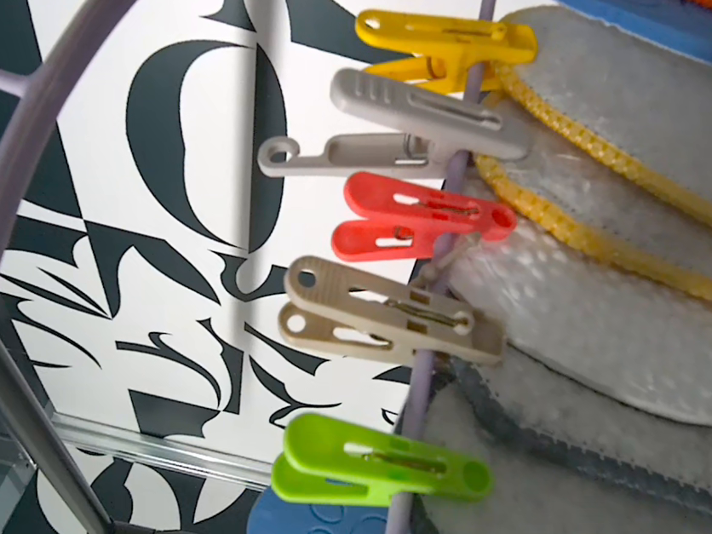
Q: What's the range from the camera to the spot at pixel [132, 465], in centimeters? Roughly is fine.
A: 94 cm
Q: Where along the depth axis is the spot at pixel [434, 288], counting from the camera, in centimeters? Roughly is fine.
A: 14 cm
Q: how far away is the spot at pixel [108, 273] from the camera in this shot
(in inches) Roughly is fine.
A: 25 in
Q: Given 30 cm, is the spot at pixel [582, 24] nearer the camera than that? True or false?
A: true
